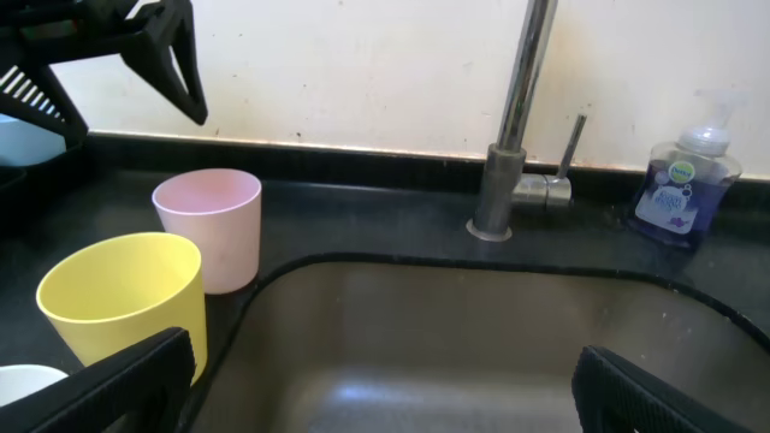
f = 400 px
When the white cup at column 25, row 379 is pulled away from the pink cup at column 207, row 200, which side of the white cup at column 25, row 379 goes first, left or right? left
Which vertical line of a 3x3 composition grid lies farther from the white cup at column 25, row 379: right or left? right
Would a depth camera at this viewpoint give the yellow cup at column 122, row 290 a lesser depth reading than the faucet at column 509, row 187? yes
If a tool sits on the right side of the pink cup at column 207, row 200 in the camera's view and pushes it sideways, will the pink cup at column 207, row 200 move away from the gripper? yes
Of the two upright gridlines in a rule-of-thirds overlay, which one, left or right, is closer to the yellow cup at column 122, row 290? left
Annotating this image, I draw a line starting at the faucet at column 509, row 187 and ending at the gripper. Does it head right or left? left
